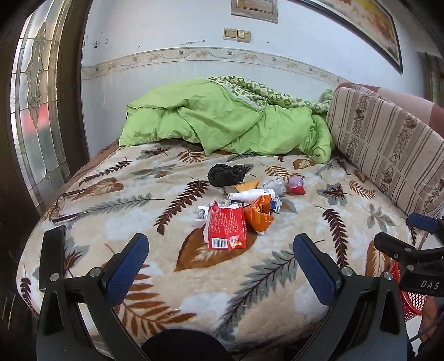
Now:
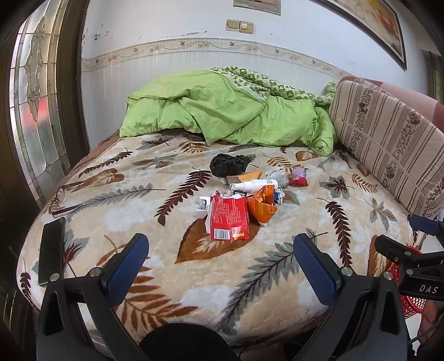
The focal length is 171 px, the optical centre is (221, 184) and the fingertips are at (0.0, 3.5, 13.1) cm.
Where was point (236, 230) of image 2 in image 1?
[233, 239]
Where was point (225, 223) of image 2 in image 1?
[223, 232]
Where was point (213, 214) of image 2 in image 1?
[211, 224]
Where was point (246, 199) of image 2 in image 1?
[244, 208]
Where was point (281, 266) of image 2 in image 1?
[278, 273]
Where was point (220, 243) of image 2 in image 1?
[218, 252]
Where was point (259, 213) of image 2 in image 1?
[257, 222]
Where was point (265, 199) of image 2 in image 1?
[262, 209]
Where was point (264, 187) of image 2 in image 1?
[260, 197]
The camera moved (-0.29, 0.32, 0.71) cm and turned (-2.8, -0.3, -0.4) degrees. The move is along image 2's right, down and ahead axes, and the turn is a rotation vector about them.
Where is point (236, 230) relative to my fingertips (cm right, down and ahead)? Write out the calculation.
Match in image 1: (233, 239)
Lens distortion: small
With the camera's turn undone = (233, 239) rotated by (2.8, 0.3, 0.4) degrees = (233, 230)
Shift in x = 233 - 236 = -3 px, too small to triangulate
Estimated depth ≈ 28.8 cm
Right of the camera ≈ 2.6 cm
Down from the camera ≈ 7.9 cm
Offset = (right, down, depth) - fingertips = (2.6, 7.9, 28.8) - (0.0, 3.5, 13.1) = (2.6, 4.4, 15.7) cm
Would the fingertips close on that exact spot? no
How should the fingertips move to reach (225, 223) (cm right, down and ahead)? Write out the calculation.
Match in image 1: (223, 232)
Lens distortion: small
With the camera's turn undone = (223, 232) rotated by (2.8, 0.3, 0.4) degrees = (224, 223)
Shift in x = 224 - 225 = -1 px, too small to triangulate
Estimated depth ≈ 29.5 cm
Right of the camera = (x - centre x) × depth / focal length = (225 - 221) × 29.5 / 171 = 0.7 cm
Down from the camera = (y - centre y) × depth / focal length = (223 - 184) × 29.5 / 171 = 6.7 cm
Offset = (right, down, depth) - fingertips = (0.7, 6.7, 29.5) - (0.0, 3.5, 13.1) = (0.7, 3.2, 16.4) cm
Would the fingertips close on that exact spot? no
